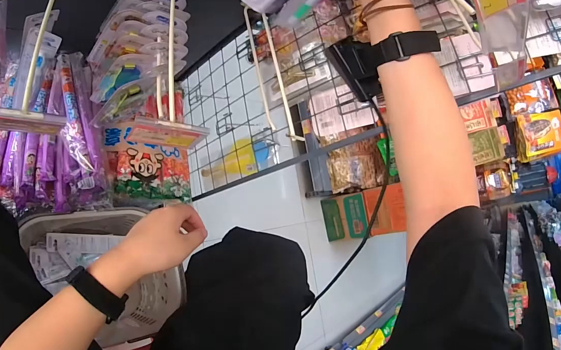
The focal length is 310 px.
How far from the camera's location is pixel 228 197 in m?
1.773

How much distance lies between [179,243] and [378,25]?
29.2cm

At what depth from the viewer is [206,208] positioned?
1.904 metres

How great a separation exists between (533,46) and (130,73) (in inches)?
20.89

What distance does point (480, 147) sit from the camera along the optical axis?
1126 mm

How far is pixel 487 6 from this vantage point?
136mm

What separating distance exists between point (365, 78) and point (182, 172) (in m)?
0.470

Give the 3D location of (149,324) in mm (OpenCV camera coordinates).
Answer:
(-281, 315, 566)

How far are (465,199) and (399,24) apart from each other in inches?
6.68

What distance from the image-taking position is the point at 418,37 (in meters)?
0.246

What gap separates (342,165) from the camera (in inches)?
60.97

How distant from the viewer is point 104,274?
9.16 inches

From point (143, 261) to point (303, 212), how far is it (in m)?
1.323

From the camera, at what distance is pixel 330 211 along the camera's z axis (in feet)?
5.170

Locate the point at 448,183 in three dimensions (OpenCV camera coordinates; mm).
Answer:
(145, 7, 243)

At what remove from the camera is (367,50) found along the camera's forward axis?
0.939 ft

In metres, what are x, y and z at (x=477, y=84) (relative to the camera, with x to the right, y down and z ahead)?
(0.267, -0.126, 0.352)
